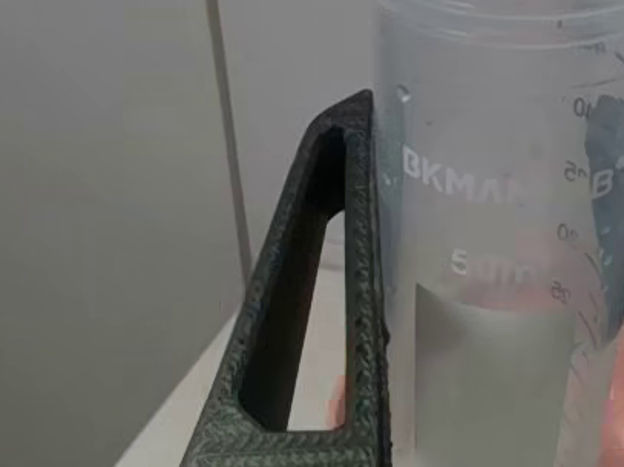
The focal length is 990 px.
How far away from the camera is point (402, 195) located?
107 millimetres

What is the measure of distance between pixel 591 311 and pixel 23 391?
615 mm

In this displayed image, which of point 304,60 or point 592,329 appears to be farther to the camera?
point 304,60

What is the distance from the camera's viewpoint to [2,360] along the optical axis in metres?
0.666

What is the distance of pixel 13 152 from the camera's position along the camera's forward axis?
53.4cm

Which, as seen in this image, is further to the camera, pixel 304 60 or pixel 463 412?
pixel 304 60

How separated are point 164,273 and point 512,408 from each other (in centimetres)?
43.9

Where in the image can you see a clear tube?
(532, 123)

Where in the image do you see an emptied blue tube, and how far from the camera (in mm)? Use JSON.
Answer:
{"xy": [528, 227], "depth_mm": 102}

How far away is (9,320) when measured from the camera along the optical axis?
2.079 feet

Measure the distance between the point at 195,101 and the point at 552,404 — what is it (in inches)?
14.30

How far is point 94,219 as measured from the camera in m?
0.539

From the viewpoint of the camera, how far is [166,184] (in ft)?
1.641

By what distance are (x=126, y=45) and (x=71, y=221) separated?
5.12 inches

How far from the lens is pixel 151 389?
612 millimetres

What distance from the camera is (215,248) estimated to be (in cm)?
51.4

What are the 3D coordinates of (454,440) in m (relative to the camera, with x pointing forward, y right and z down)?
(0.119, 0.017, 0.025)

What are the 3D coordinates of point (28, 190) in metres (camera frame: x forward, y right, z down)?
(0.549, -0.151, -0.024)
